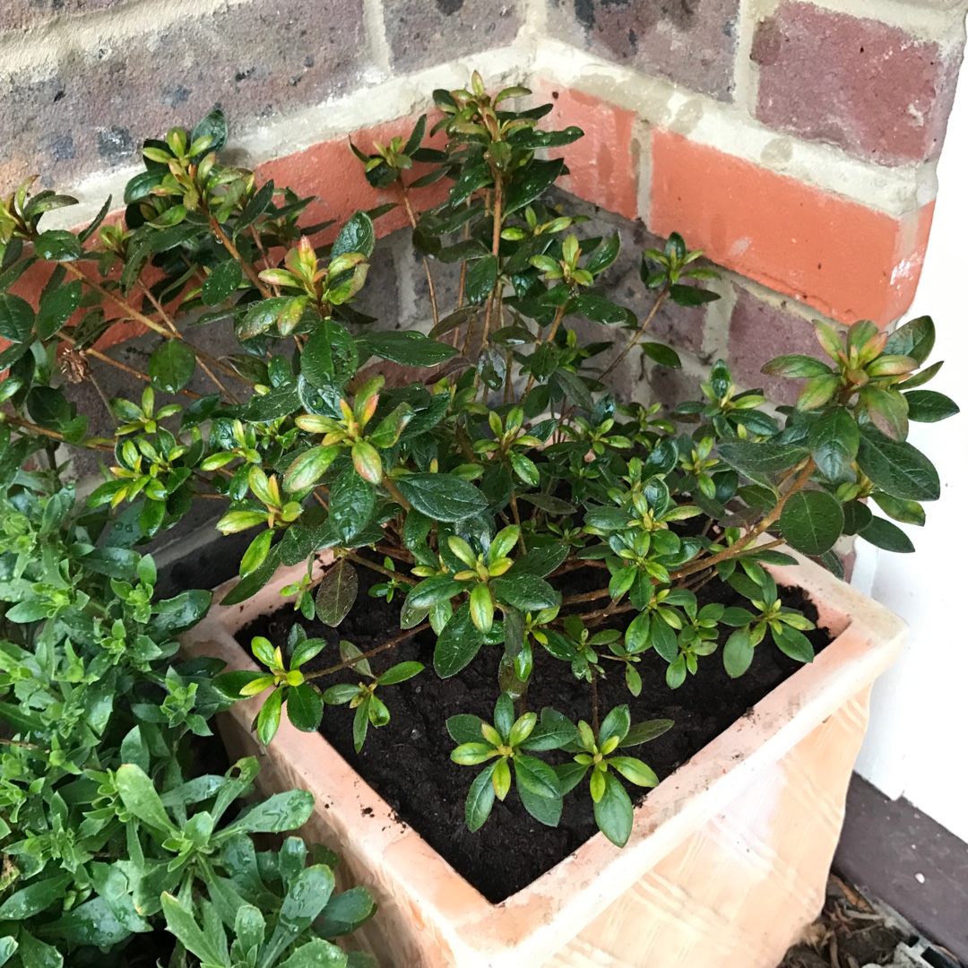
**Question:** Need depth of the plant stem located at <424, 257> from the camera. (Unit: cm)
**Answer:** 101.9 centimetres

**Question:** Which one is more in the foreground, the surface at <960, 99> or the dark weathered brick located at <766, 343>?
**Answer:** the surface at <960, 99>

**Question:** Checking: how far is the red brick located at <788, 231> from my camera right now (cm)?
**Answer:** 92.9 centimetres

